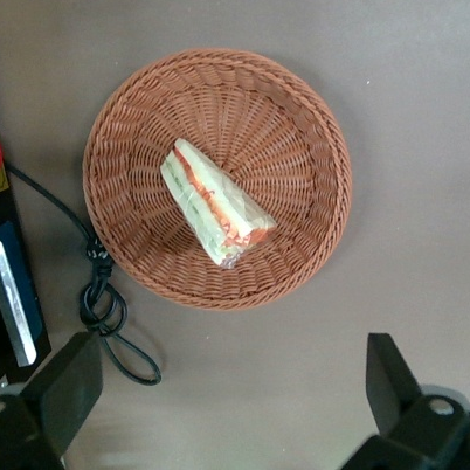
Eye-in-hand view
Can you estimate how wide the basket at pixel <248, 112> actually is in cm? 28.8 centimetres
